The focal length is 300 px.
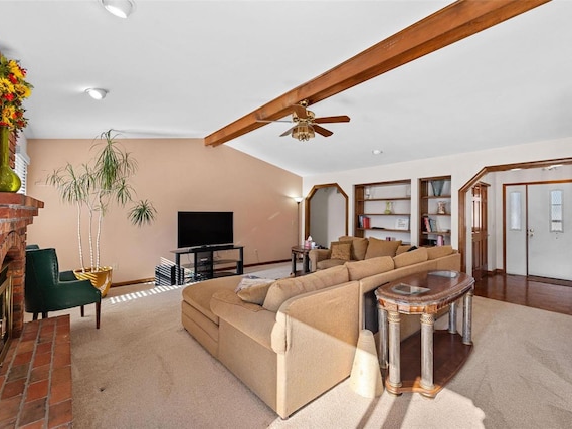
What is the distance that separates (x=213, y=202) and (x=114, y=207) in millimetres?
1801

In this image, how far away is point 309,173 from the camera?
24.8ft

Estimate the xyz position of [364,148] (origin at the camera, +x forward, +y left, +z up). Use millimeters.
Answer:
(5271, -1413, 1191)

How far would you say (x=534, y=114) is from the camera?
11.2 feet

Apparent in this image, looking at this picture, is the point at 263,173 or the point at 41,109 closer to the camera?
the point at 41,109

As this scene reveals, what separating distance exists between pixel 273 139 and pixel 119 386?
4396 mm

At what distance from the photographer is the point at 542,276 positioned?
557cm

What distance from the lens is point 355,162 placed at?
6.12 m

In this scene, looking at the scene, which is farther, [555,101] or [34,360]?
[555,101]

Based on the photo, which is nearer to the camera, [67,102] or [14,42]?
[14,42]

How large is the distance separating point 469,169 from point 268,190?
13.9 feet

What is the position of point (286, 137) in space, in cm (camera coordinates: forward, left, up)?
(535, -1, 139)

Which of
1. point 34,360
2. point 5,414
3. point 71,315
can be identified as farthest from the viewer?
point 71,315

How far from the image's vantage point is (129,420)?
6.33 feet

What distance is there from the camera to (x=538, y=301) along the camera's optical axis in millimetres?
4126

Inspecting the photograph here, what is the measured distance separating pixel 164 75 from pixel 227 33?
101cm

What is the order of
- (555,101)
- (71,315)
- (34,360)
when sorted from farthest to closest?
(71,315), (555,101), (34,360)

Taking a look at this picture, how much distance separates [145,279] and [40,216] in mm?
1859

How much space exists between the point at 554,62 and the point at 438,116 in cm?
132

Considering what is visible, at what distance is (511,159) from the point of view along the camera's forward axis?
14.1 ft

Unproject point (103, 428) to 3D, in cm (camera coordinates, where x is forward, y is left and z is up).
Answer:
(187, 112, -131)

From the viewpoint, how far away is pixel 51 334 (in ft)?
8.20

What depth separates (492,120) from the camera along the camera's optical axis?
3685mm
